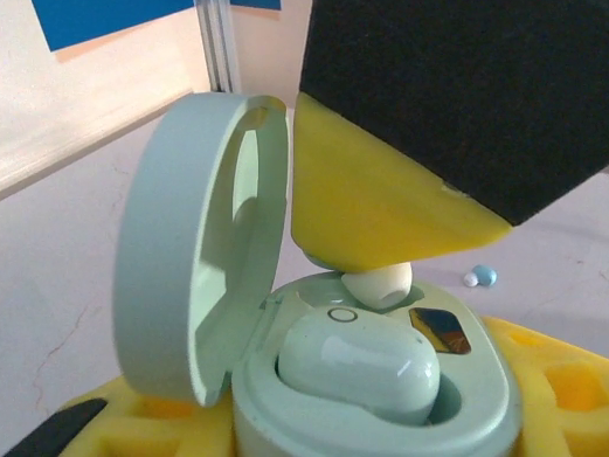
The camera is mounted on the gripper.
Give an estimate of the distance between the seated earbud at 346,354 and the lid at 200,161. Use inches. 1.1 inches
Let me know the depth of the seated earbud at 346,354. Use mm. 56 millimetres
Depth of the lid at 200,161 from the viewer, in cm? 4.5 centimetres
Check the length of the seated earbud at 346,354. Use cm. 2.0 centimetres
